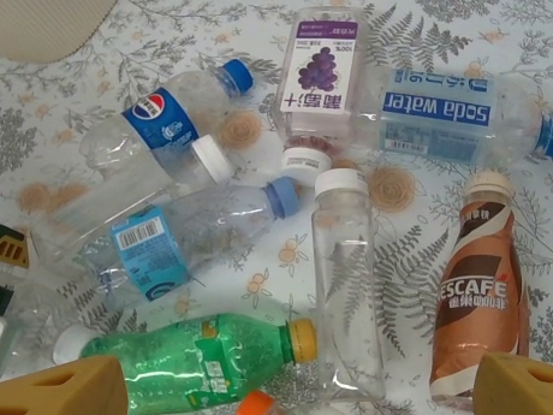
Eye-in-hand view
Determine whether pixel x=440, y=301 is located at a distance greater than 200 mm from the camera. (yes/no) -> yes
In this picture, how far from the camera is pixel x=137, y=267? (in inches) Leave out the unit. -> 13.0
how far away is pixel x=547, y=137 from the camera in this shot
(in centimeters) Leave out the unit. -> 33.3
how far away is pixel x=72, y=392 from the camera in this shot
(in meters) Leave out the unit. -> 0.076
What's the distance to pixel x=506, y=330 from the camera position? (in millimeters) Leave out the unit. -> 273
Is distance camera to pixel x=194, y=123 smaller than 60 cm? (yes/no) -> yes
